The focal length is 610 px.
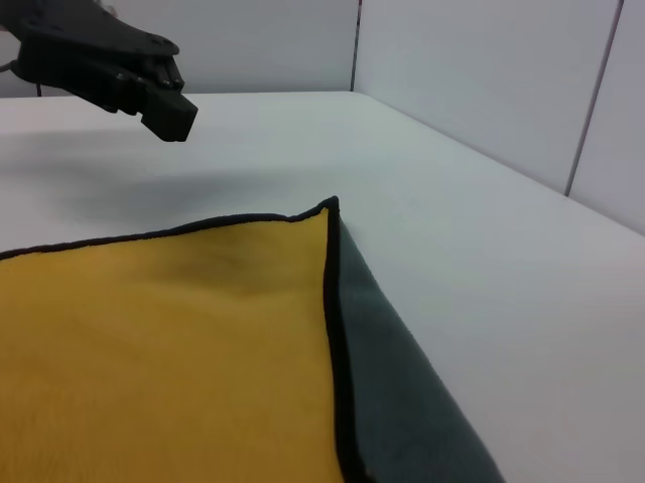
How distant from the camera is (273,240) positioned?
0.42 m

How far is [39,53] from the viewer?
14.74 inches

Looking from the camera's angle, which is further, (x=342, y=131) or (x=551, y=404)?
(x=342, y=131)

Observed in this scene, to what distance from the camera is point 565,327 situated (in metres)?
0.37

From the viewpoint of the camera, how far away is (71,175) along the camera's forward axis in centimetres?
49.7

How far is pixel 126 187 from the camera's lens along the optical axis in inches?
19.17

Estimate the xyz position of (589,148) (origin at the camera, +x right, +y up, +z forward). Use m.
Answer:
(0.225, 0.082, 0.532)

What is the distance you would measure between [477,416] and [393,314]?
0.278 ft

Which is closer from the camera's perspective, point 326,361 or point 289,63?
point 326,361

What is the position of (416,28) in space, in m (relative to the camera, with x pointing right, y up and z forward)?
(0.104, 0.254, 0.726)

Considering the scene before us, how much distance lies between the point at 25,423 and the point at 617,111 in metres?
0.47

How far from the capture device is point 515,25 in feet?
1.92

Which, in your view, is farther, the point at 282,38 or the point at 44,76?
the point at 282,38

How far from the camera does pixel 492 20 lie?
24.02 inches

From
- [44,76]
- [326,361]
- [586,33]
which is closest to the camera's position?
[326,361]

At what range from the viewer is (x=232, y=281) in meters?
0.37

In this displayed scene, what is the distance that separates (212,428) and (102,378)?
0.06 metres

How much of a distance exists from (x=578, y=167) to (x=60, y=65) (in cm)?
42.3

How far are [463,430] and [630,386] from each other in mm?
108

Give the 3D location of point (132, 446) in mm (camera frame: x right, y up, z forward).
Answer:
(-77, -80, 243)

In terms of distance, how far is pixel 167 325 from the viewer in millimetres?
319

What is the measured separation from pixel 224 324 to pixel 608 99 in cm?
37.6

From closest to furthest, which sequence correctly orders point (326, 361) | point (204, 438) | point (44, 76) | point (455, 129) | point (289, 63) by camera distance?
point (204, 438) < point (326, 361) < point (44, 76) < point (455, 129) < point (289, 63)
